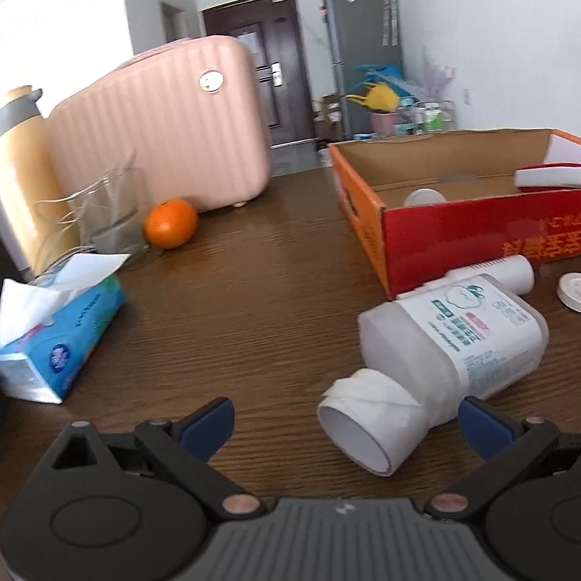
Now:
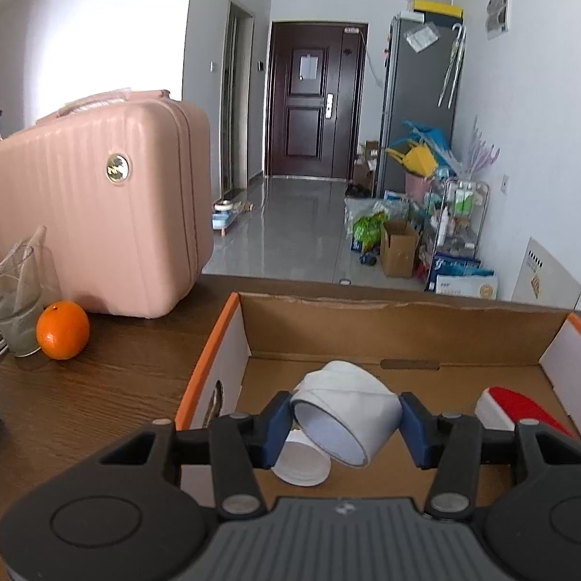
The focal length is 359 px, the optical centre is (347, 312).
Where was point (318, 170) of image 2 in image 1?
[282, 136]
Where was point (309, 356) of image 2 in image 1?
[392, 185]
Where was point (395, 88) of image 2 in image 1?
[339, 39]
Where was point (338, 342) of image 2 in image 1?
[407, 169]
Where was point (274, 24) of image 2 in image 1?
[204, 12]
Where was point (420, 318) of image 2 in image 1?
[457, 141]
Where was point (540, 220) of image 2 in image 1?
[508, 117]
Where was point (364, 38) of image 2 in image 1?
[294, 3]
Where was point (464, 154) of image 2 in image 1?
[422, 80]
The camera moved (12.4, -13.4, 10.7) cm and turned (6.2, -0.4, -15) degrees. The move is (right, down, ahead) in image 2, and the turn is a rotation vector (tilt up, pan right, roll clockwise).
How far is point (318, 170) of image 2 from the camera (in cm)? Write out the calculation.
Same point in image 1: (282, 136)
Lens distortion: too large to triangulate
Depth ≈ 438.5 cm
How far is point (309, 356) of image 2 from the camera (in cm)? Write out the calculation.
Same point in image 1: (392, 185)
Lens distortion: too large to triangulate
Depth ≈ 33.3 cm
